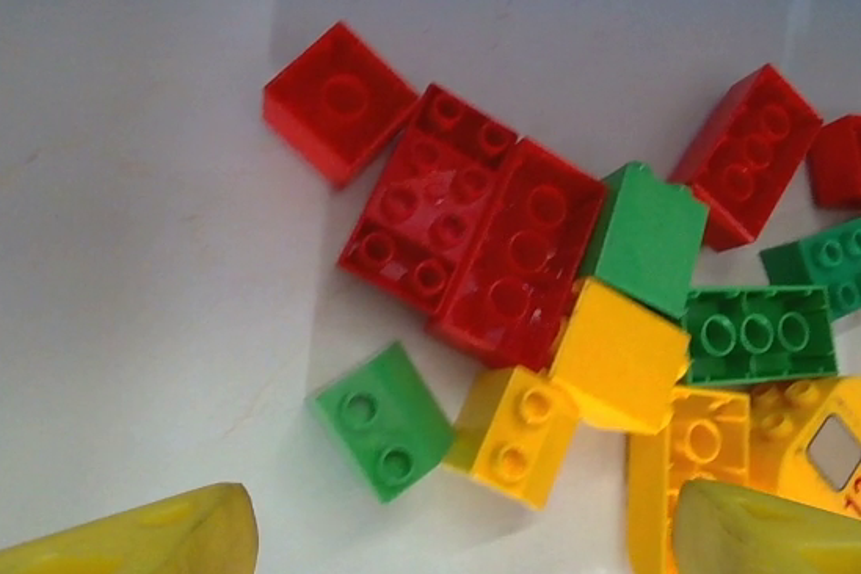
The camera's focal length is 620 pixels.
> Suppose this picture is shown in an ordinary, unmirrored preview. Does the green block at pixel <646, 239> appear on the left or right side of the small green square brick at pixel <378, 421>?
right
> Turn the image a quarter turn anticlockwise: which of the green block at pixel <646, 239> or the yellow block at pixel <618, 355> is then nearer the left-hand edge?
the green block
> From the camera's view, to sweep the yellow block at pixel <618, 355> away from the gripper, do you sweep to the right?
yes
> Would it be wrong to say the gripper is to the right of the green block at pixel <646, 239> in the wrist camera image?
yes
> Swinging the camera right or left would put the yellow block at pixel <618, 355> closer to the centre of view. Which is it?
right
